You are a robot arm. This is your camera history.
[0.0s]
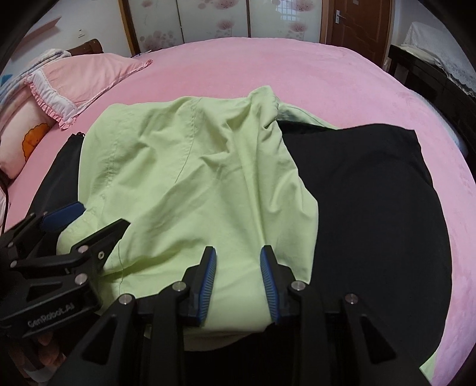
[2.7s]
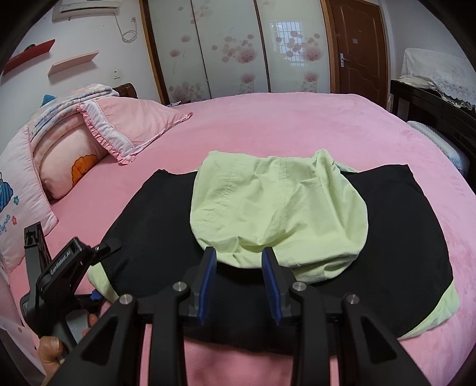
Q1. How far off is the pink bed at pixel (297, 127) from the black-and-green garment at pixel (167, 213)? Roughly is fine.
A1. about 0.47 metres

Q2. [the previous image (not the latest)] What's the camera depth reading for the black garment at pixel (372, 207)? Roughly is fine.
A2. about 0.11 metres

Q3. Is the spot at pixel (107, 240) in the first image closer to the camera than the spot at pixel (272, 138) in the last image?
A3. yes

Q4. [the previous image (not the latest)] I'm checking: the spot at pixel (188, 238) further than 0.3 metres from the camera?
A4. no

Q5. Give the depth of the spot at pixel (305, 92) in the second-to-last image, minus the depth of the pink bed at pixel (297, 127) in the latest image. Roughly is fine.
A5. -0.27 metres

